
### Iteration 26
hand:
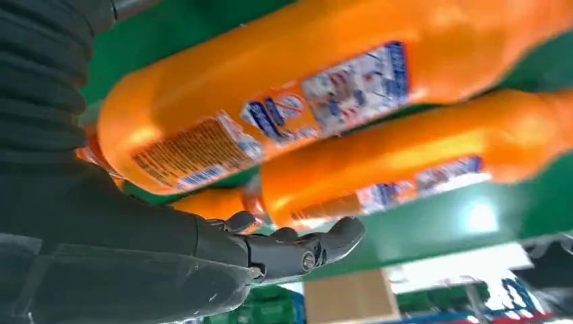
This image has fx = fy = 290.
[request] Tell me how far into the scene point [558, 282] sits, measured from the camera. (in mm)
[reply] 764 mm.
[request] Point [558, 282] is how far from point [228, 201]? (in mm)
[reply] 929 mm.
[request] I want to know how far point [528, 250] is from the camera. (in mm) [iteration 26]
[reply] 752 mm.

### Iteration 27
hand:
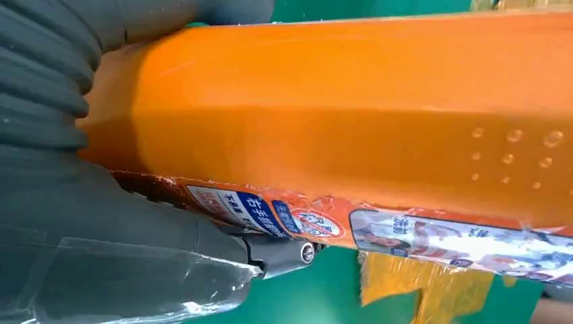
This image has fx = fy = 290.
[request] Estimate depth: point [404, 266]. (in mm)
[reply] 451 mm.
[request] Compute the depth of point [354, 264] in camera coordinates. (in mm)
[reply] 427 mm.
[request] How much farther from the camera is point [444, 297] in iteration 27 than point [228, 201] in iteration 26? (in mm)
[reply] 182 mm.
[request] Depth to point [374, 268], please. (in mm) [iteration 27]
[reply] 429 mm.
